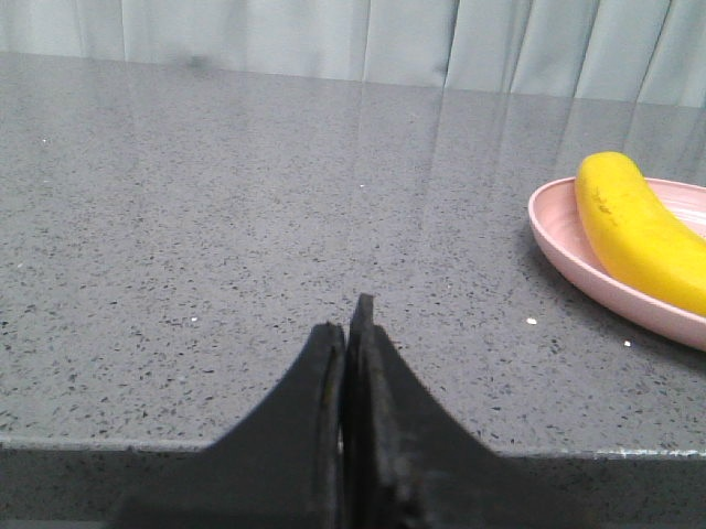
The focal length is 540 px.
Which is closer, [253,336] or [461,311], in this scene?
[253,336]

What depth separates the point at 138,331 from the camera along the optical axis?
0.773 ft

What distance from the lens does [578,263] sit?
265mm

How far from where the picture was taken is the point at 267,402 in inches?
3.29

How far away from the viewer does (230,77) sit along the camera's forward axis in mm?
722

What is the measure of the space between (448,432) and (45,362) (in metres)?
0.194

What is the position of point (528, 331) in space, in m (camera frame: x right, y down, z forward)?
(0.083, 0.043, 0.258)

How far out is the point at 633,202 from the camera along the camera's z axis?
0.295 meters

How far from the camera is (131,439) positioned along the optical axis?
18.4cm

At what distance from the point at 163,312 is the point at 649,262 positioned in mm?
229

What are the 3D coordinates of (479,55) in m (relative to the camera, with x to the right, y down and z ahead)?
(0.177, -0.260, 0.766)

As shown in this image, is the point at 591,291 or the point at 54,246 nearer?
the point at 591,291

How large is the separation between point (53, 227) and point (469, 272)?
0.238 metres

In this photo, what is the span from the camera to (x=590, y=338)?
0.256 m

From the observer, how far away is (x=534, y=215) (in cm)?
31.0

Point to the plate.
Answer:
(563, 238)

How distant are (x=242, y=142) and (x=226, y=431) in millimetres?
333

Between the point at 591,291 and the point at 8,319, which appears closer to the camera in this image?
the point at 8,319
